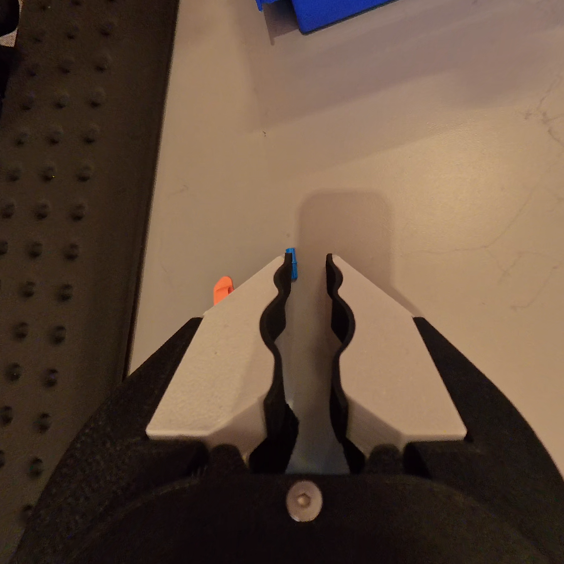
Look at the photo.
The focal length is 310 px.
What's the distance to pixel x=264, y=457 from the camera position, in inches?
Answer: Close to 6.1 in.
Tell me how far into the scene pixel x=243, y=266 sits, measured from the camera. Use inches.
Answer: Around 6.8 in.
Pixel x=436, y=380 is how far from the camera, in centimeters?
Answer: About 7.1 cm from the camera.
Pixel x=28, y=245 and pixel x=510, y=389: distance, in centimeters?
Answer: Looks like 25.5 cm.
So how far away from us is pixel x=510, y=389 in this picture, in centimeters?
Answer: Depth: 13.0 cm.
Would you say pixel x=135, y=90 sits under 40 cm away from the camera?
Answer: Yep.
